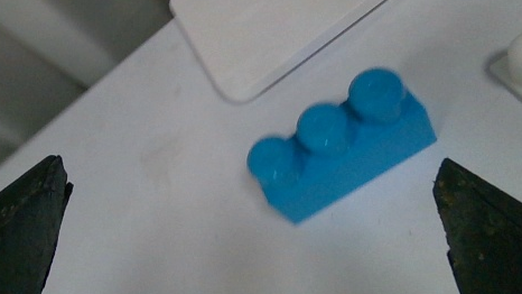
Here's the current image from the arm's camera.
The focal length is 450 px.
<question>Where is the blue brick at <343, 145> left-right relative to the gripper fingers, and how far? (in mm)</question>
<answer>right: 64 millimeters</answer>
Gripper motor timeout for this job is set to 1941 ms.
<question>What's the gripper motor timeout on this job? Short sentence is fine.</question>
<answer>The gripper motor timeout is 1941 ms.</answer>
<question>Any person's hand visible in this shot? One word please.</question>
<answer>No</answer>
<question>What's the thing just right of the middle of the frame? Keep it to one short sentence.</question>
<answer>It's a blue block with three round knobs in a row along one side.</answer>
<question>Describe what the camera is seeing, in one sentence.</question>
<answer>A blue block with three round knobs sits on a white surface, with a white flat-looking object at the top, part of another white item at the right edge, and dark gripper fingers at both sides.</answer>
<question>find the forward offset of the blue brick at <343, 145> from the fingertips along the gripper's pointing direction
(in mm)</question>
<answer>109 millimeters</answer>
